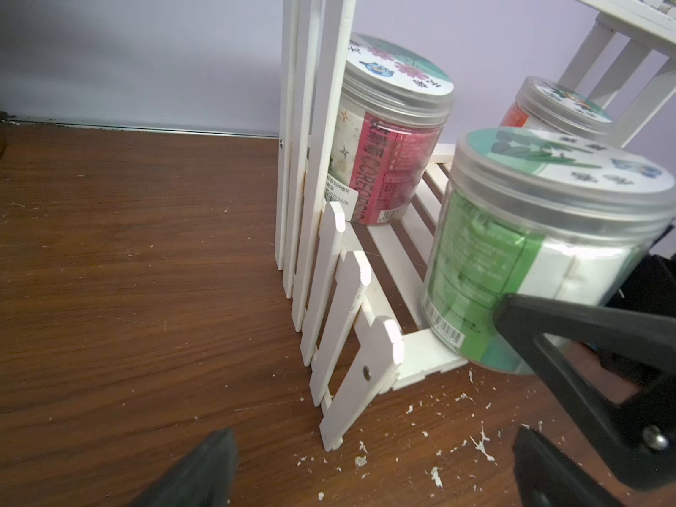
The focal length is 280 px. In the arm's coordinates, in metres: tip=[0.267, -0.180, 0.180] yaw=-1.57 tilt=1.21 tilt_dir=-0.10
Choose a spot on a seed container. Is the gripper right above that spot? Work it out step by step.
Seed container: at (508, 245)
Where the gripper would land: (307, 499)
Gap right in the picture ≈ 0.042 m
Gap up in the picture ≈ 0.053 m
Picture right, in the arm's axes = (cos(yaw), sin(yaw)) = (cos(-1.57), sin(-1.57)) = (0.001, -1.000)
Picture up, in the arm's axes = (-sin(yaw), cos(yaw)) = (1.000, 0.001)
Move = gap right × picture right + gap up × picture up = 0.042 × (0.001, -1.000) + 0.053 × (1.000, 0.001) = (0.053, -0.042) m
Target = tip + move = (0.267, -0.180) + (0.053, -0.042) = (0.320, -0.222) m
Distance to move = √(0.053² + (-0.042)²) = 0.068 m
Lined up (within 0.02 m)? 0.068 ≥ 0.02, so no
